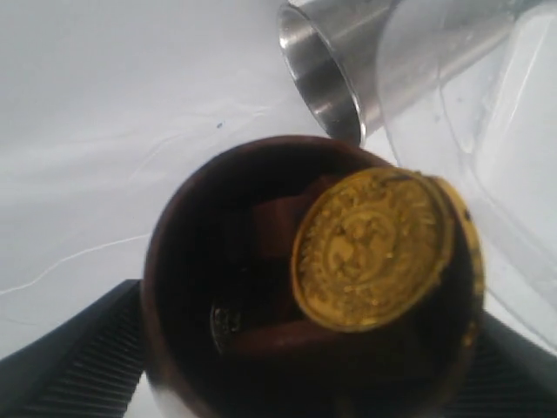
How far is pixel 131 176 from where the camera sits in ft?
1.91

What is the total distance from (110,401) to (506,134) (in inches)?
12.82

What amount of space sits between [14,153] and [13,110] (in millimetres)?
54

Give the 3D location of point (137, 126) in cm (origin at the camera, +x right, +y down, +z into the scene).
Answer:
(-18.7, -8.4, 57.4)

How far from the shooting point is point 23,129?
54.0 centimetres

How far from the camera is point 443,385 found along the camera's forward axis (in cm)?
8.5

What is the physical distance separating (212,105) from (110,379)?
0.53 metres

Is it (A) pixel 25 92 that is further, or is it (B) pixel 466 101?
(A) pixel 25 92

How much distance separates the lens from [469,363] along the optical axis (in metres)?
0.09

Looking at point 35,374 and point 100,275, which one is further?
point 100,275

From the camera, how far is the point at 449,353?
86 mm

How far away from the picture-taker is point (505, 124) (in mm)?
322

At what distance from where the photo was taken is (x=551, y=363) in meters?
0.08

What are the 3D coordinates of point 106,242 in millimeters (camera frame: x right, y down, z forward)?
(-232, 72, 586)

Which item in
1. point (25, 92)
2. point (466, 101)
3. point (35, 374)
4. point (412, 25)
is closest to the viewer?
point (35, 374)

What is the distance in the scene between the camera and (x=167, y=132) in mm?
585

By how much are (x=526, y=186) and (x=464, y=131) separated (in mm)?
69
